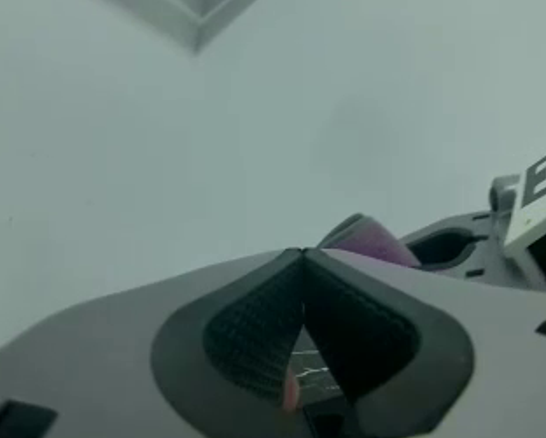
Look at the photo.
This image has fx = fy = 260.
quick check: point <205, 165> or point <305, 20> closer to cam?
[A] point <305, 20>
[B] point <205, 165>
[A]
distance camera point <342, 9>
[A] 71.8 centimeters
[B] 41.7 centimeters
[A]
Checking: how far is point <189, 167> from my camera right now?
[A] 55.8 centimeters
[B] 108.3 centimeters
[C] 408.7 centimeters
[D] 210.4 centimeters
[B]
